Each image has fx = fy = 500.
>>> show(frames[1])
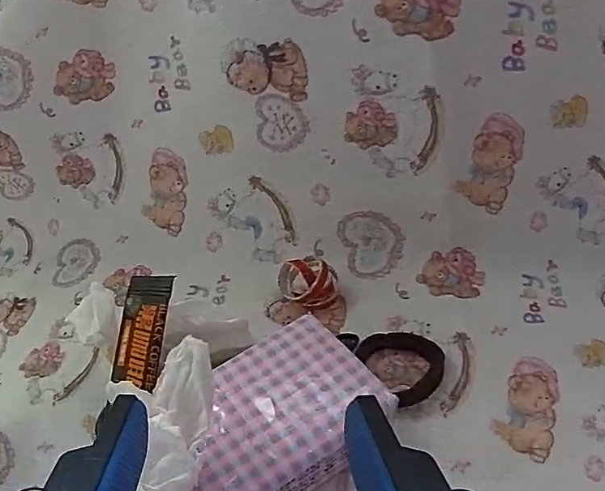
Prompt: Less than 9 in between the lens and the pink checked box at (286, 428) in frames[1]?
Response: yes

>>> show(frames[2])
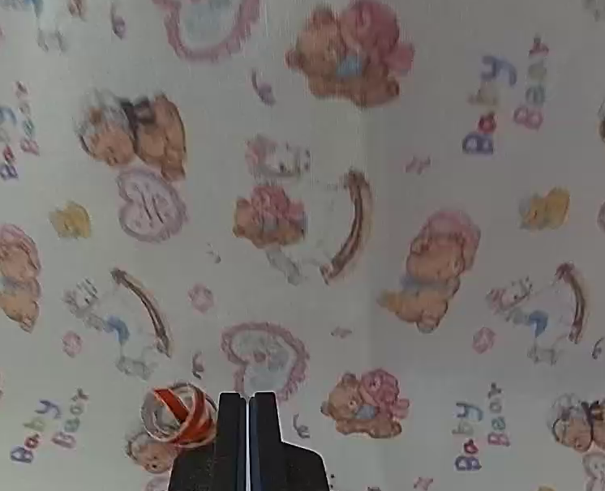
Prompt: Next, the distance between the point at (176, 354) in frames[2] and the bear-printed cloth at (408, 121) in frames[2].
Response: 4.9 in

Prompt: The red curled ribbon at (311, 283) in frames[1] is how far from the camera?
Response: 8.9 in

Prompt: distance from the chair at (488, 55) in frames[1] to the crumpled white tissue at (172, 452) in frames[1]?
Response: 7.4 in

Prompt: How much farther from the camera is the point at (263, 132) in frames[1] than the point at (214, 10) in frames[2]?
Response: 4.1 in

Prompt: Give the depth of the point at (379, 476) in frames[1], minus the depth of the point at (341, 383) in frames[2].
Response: -4.1 in

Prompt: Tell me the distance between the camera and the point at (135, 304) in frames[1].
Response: 6.9 in

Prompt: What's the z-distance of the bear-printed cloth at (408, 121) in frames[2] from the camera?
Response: 5.5 in

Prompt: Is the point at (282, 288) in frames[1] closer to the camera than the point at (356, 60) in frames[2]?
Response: no

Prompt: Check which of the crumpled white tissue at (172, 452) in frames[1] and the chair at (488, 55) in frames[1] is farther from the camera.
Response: the chair

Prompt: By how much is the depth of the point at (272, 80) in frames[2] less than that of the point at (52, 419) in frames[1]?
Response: 2.2 in

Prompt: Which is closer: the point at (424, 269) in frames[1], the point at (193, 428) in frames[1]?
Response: the point at (193, 428) in frames[1]

